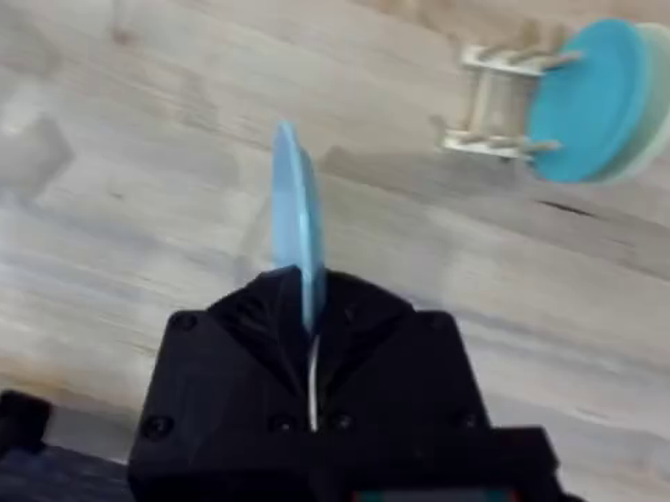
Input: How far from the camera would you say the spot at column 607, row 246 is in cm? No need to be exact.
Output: ~47 cm
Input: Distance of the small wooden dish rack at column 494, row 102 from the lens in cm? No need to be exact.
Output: ~43 cm
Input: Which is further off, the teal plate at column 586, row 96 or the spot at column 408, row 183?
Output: The spot at column 408, row 183
